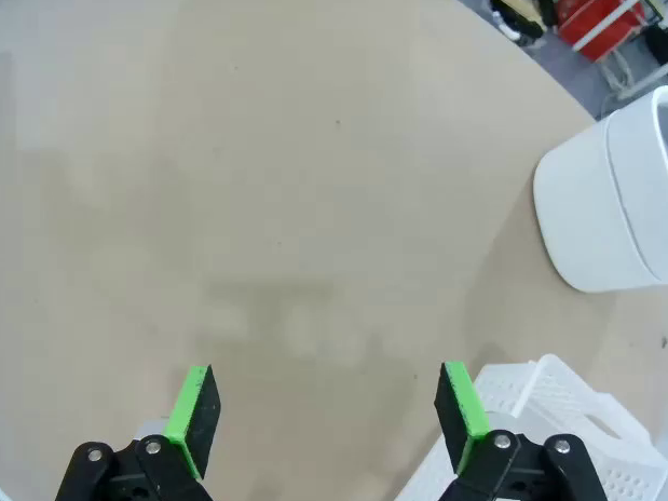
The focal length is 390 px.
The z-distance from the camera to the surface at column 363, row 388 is 24.5 centimetres.
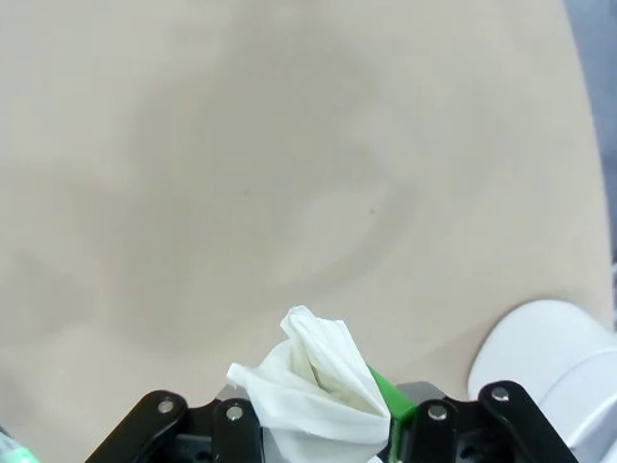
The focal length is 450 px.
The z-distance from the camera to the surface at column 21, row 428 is 33.6 centimetres.
